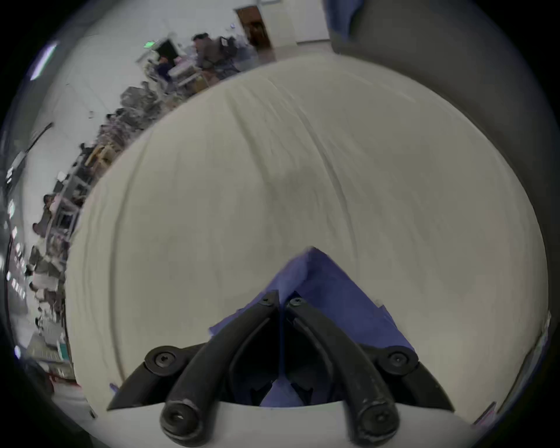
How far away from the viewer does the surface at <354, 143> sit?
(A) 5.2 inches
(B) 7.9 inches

B

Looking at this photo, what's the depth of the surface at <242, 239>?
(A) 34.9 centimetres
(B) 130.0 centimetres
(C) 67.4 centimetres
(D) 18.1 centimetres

D

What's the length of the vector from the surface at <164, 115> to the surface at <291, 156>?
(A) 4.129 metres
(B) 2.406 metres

A

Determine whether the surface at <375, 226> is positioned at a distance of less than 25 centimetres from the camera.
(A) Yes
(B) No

A

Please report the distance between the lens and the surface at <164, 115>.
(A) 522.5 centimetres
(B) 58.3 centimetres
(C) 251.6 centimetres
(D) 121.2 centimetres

C

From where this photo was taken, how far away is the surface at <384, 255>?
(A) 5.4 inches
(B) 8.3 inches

A

